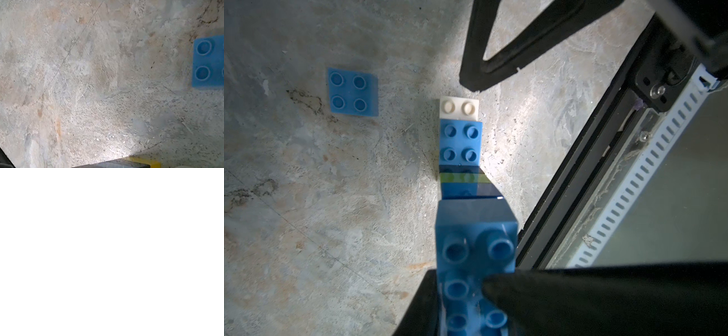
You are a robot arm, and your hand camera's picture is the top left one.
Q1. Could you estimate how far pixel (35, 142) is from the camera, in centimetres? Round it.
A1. 27 cm

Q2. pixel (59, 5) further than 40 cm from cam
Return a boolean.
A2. false

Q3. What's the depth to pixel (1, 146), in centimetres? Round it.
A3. 32 cm

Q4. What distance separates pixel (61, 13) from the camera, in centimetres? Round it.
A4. 27 cm

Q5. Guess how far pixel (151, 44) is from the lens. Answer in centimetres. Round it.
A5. 20 cm

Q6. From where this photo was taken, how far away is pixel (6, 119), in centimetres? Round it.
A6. 31 cm

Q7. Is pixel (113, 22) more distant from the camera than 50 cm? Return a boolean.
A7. false

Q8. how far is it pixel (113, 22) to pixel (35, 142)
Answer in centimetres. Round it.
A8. 17 cm

